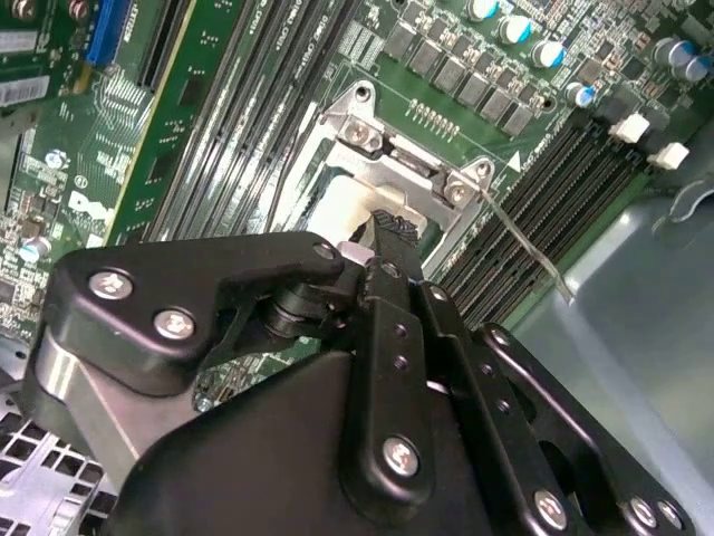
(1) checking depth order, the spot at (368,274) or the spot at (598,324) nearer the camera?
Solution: It's the spot at (368,274).
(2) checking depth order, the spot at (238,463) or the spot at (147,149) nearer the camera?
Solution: It's the spot at (238,463).
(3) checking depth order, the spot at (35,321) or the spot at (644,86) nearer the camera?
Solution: It's the spot at (644,86).
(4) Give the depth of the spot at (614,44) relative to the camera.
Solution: That's 15.4 centimetres.
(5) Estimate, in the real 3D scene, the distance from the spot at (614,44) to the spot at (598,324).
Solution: Somewhere around 10.4 centimetres.
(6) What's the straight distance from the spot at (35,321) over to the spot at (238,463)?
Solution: Around 21.2 centimetres, point to point.
